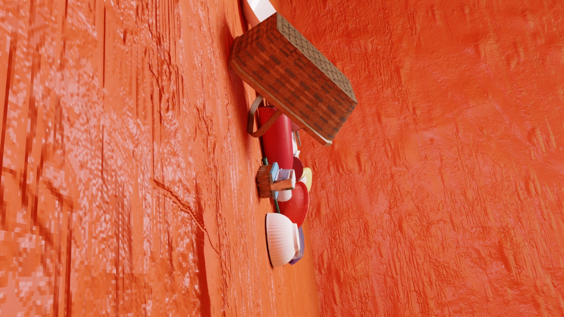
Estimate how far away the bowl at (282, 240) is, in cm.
88.2
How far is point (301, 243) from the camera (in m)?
1.14
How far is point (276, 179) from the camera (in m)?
0.84
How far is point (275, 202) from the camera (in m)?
0.97
